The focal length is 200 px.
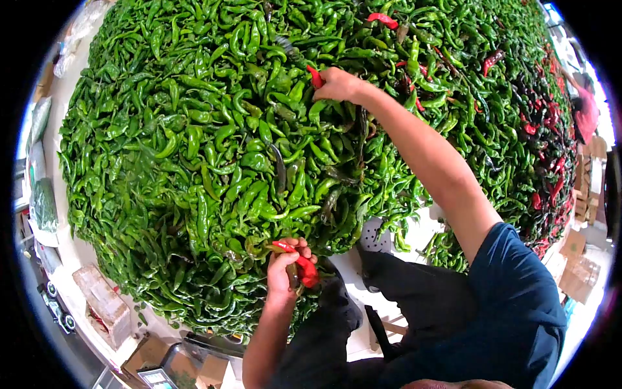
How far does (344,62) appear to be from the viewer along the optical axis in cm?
39.8

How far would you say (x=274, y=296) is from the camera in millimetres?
345

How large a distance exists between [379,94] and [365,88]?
27 millimetres

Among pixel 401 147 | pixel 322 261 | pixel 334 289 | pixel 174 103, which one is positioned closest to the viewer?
pixel 401 147

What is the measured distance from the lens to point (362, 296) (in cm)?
63.6

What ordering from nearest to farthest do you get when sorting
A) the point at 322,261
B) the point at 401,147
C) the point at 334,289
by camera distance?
the point at 401,147, the point at 334,289, the point at 322,261

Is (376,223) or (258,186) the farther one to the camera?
(376,223)

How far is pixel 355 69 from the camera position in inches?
15.93

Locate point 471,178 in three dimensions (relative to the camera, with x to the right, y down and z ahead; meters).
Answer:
(0.241, -0.029, 0.240)

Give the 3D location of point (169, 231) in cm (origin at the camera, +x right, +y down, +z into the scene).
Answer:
(-33.2, 7.9, 35.1)

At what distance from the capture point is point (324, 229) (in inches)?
21.43

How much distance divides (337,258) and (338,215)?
17.4 cm

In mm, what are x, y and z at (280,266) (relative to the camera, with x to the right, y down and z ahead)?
(-67, 130, 347)

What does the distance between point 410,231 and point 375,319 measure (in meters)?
0.306

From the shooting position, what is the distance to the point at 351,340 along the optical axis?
640 millimetres

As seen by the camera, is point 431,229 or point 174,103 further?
point 431,229

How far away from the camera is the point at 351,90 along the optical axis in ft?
1.058

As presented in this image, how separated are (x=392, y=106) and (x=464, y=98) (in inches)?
12.20

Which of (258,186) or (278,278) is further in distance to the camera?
(258,186)

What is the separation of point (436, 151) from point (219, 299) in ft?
1.762

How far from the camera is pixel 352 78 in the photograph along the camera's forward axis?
0.316 meters

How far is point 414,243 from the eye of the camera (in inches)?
24.00

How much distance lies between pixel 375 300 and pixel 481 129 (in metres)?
0.675
